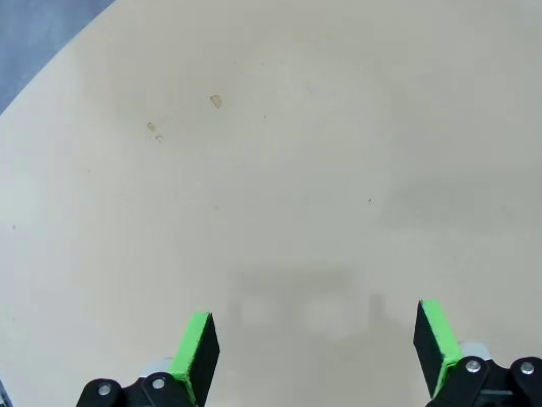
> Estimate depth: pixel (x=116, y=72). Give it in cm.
Approximately 30.6 cm
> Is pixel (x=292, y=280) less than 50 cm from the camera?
Yes
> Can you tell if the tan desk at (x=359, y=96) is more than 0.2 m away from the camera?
Yes
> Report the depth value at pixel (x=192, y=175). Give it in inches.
Approximately 10.7 in
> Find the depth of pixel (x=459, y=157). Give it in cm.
Approximately 23.0 cm
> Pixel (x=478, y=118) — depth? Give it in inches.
Approximately 9.1 in
